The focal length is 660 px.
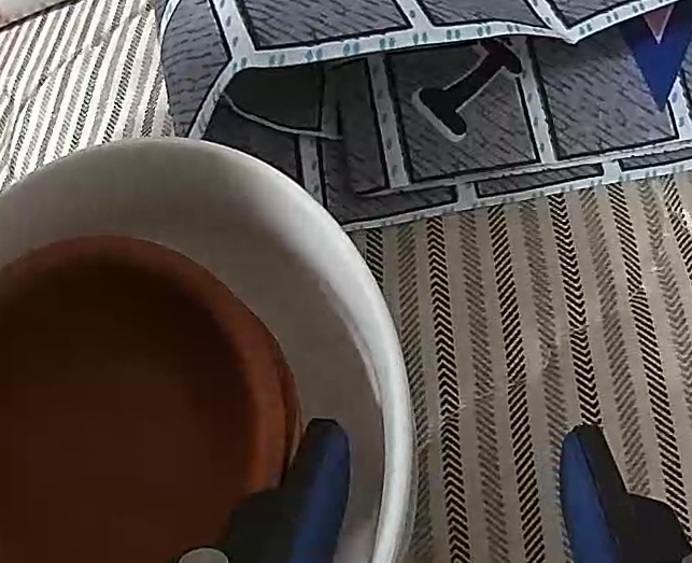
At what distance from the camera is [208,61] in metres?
0.130

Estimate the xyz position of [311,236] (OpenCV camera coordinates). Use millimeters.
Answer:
(-6, -8, 111)

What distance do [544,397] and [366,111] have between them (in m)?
0.085

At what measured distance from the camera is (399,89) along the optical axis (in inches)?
6.63

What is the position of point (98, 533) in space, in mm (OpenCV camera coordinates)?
(-50, 48, 117)

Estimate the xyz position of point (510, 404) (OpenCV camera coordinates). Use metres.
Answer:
(0.037, 0.028, 0.145)

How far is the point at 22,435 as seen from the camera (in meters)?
0.122

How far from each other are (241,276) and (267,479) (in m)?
0.039

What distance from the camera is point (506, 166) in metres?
0.164

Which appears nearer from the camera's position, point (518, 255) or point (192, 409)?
point (192, 409)

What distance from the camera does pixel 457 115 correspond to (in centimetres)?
16.6

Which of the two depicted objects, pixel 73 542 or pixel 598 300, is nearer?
pixel 73 542

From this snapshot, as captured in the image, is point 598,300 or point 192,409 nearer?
point 192,409

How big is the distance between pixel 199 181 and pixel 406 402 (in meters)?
0.061

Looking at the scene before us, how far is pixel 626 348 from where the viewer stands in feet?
0.468

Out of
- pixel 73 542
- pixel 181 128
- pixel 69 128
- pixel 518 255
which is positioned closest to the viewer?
pixel 73 542

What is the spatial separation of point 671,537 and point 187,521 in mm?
85

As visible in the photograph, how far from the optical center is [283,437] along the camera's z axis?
116 millimetres

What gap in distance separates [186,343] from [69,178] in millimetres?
44

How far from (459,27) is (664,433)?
0.331 feet

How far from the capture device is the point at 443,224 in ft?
0.553

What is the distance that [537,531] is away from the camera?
13.1 centimetres

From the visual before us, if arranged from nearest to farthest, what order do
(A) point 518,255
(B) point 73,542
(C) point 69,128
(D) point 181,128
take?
(B) point 73,542 → (D) point 181,128 → (A) point 518,255 → (C) point 69,128
